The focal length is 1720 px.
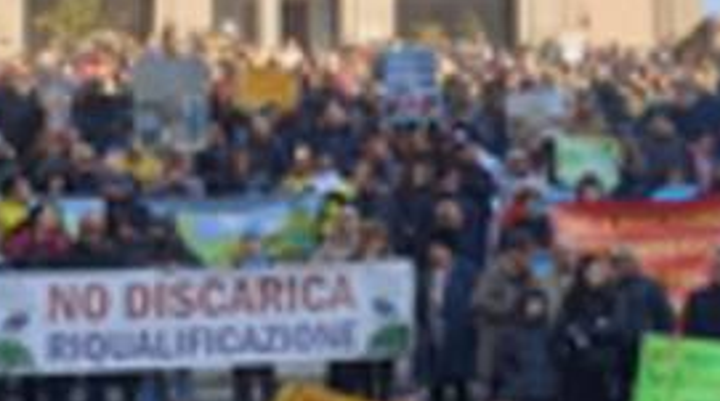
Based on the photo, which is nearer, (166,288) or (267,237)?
(166,288)

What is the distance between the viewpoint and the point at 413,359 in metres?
13.6

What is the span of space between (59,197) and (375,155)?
3.36 meters

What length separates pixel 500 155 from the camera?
21.0 meters

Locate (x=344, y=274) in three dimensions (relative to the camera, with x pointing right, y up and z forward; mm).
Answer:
(-113, -539, 12533)

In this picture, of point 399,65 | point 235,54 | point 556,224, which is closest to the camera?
point 556,224

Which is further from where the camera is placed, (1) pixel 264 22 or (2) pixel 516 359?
(1) pixel 264 22

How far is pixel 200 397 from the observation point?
14.3m

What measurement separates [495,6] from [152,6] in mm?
7808

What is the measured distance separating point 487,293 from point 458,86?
508 inches

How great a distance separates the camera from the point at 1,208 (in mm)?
14402

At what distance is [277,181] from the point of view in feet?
60.7

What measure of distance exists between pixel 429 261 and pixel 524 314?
1.70 m

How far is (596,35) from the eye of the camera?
38.8 m

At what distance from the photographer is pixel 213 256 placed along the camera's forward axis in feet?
50.9

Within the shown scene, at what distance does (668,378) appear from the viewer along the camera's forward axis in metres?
10.7

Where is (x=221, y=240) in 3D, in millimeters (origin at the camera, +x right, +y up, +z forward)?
(-1245, -360, 15694)

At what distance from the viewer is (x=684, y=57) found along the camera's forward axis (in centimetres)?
3459

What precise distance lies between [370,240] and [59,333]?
2.40 m

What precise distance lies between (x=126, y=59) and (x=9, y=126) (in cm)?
952

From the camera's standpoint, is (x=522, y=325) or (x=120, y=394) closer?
(x=522, y=325)

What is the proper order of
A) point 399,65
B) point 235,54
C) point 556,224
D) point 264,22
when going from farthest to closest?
point 264,22
point 235,54
point 399,65
point 556,224

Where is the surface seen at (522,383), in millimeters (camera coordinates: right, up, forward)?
(1110, -1255, 11776)
